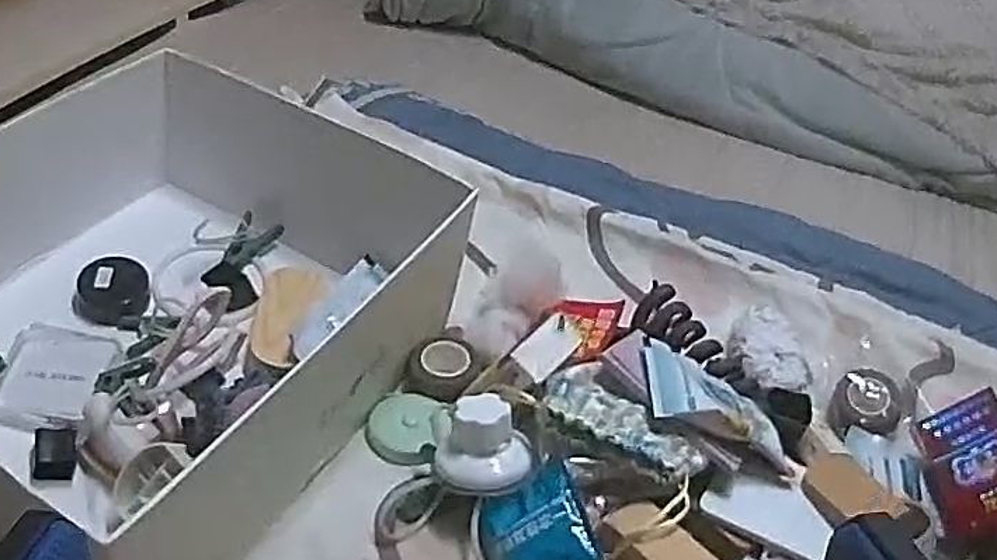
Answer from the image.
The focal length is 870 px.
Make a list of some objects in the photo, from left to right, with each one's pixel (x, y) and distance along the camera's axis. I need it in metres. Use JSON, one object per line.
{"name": "wooden block", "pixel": [288, 295], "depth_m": 0.542}
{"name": "brown tape roll", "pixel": [444, 367], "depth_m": 0.521}
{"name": "wooden block", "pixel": [836, 484], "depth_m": 0.423}

